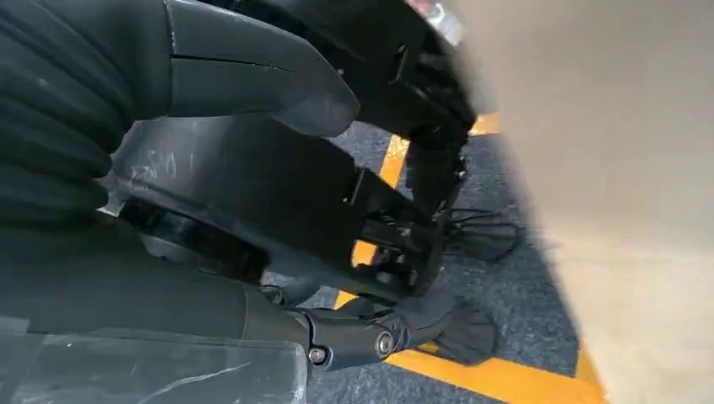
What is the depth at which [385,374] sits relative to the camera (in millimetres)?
710

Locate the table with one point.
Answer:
[606,168]

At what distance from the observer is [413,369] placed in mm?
685
